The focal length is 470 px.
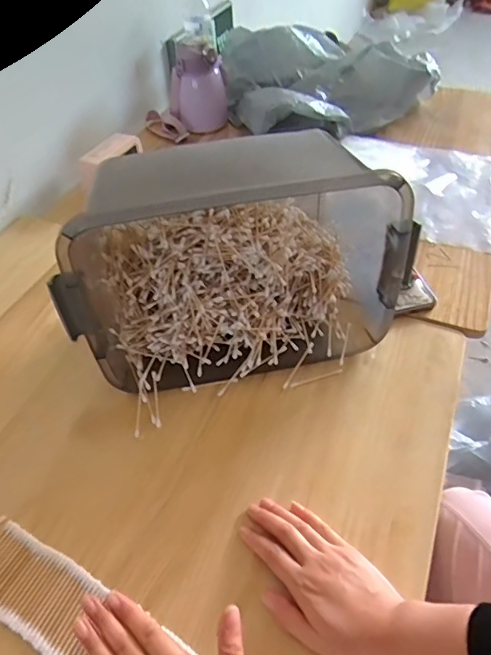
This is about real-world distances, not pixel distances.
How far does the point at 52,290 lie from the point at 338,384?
1.186 feet

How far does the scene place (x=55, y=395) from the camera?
593 mm

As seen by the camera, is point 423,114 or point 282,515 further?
point 423,114

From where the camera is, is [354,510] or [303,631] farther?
[354,510]

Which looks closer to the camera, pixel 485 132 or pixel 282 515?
pixel 282 515

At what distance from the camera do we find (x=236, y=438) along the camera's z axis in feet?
1.858

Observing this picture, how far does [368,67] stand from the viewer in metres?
1.038

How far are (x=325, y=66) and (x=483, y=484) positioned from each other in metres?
0.938

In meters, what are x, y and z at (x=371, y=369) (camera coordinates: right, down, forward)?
(0.166, 0.055, 0.624)

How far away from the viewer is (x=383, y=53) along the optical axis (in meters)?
1.017

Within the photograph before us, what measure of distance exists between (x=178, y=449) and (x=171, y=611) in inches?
6.54

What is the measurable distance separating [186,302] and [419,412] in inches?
12.52

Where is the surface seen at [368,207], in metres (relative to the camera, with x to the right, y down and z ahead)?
(0.177, -0.172, 0.679)

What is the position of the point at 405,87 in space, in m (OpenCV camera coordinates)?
(0.341, -0.511, 1.007)

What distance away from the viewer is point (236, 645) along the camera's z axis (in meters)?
0.358

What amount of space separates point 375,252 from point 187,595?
0.494m

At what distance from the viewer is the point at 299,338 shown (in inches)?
24.89

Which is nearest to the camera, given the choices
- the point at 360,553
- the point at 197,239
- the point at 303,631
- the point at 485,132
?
the point at 303,631

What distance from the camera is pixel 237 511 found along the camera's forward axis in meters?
0.506

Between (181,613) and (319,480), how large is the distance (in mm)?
194

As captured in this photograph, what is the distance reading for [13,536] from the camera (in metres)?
0.490

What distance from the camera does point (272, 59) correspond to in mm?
1028

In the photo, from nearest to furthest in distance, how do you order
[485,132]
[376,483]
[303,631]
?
[303,631]
[376,483]
[485,132]
